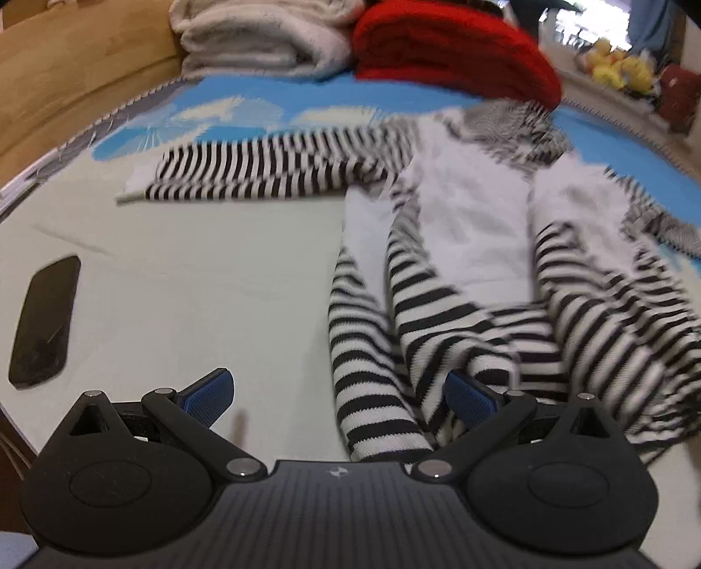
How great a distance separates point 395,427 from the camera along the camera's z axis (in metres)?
0.157

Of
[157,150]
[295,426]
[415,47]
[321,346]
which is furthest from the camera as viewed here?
[415,47]

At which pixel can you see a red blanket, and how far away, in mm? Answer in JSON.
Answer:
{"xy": [451, 43], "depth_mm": 632}

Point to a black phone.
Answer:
(43, 320)

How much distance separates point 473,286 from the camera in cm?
25.5

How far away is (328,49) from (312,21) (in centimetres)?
11.7

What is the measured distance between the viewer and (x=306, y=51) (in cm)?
70.8

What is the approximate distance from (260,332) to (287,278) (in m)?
0.060

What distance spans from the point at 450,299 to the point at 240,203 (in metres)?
0.269

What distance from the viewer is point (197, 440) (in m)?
0.067

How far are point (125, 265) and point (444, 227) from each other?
0.336 m

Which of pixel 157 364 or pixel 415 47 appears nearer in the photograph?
pixel 157 364

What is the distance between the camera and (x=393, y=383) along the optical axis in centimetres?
18.1

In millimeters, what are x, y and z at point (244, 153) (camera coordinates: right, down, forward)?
(-132, -187, 403)

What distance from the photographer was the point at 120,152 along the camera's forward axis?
1.612 ft

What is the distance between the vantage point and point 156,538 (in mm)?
35

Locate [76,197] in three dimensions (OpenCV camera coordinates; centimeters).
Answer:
(-44.3, -15.8, 39.5)

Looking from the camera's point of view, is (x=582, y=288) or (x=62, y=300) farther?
(x=62, y=300)

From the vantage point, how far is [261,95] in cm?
66.6
